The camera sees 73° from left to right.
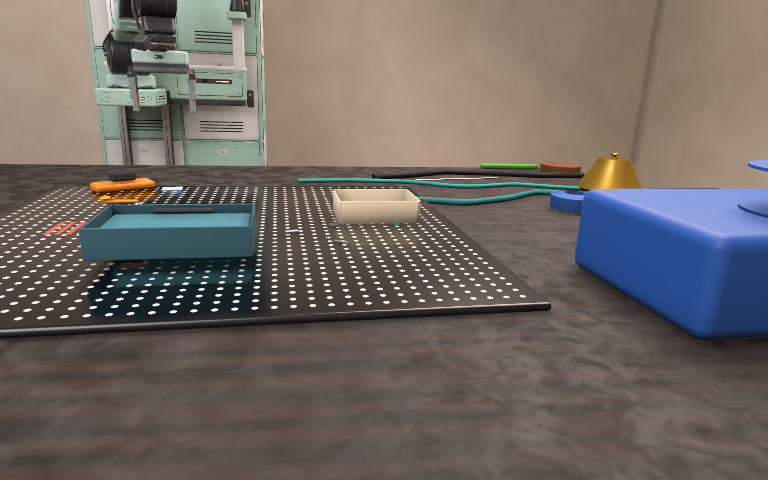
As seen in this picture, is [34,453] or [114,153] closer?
[34,453]

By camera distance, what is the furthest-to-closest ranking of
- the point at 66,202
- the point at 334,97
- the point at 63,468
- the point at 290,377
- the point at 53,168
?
1. the point at 334,97
2. the point at 53,168
3. the point at 66,202
4. the point at 290,377
5. the point at 63,468

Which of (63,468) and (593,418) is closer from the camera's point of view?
(63,468)

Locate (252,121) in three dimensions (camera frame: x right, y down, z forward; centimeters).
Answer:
(-47.8, -43.1, 190.4)

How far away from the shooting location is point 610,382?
51.6 cm

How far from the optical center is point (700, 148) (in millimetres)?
2998

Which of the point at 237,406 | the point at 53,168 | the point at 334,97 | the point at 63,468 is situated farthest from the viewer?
the point at 334,97

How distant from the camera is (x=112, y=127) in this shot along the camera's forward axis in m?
1.82

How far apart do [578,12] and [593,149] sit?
0.86m

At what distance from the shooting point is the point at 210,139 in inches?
74.70

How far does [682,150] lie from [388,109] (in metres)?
1.77

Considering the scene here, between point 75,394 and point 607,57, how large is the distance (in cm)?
356.0

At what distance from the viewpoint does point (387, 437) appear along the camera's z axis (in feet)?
1.39

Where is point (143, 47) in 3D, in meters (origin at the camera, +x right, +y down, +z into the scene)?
(-0.493, -0.394, 1.074)

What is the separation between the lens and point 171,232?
2.324 feet

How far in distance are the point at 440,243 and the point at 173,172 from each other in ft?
3.16

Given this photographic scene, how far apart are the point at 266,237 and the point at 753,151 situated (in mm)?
2764

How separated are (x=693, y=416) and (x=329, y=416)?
32.3 centimetres

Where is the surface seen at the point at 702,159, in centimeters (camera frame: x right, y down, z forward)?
(181.4, -45.9, 298.5)

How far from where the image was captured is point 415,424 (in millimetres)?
441

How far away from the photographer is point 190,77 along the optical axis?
1.18 metres

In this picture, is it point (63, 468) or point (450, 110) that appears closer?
point (63, 468)

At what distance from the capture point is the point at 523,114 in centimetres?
332.1
